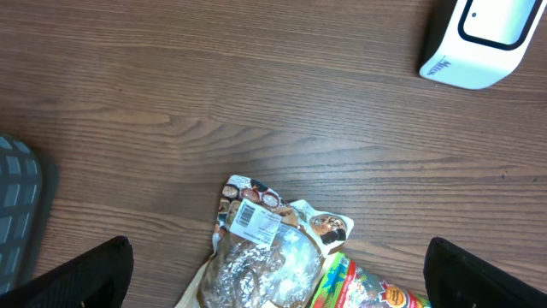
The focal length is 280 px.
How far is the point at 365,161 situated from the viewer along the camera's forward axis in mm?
349

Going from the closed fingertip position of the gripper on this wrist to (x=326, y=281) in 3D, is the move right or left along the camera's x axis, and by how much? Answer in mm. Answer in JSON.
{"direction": "right", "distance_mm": 60}

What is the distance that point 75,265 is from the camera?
70 millimetres

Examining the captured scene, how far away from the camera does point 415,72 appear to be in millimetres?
360

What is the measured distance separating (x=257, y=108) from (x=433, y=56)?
21.6 centimetres

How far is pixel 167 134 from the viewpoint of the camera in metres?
0.349

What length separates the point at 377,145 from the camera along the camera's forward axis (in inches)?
13.83

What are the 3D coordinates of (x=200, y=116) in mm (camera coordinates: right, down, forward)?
(-95, -48, 351)

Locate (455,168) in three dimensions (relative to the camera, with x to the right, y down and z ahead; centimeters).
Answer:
(22.8, 1.8, 35.0)

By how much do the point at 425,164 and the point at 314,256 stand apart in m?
0.182

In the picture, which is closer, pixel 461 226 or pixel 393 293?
pixel 393 293

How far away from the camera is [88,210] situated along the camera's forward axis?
0.339 metres

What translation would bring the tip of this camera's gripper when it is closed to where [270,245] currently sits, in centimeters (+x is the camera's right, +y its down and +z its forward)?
(-0.5, 6.5, 20.6)

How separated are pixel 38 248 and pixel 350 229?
0.374 m

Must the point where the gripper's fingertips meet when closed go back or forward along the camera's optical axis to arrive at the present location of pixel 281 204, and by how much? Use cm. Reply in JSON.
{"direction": "forward", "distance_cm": 21.8}

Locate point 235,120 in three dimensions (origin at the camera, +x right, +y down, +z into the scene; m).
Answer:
(-0.051, -0.044, 0.352)

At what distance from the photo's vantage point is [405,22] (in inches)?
14.43

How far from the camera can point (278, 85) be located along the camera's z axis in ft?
1.170

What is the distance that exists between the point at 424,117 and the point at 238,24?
10.66 inches

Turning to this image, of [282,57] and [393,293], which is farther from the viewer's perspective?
[282,57]

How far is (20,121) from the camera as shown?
0.348 m

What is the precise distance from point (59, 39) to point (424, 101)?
482 millimetres

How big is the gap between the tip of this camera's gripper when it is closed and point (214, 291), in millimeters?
250

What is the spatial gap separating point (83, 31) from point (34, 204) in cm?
22.5
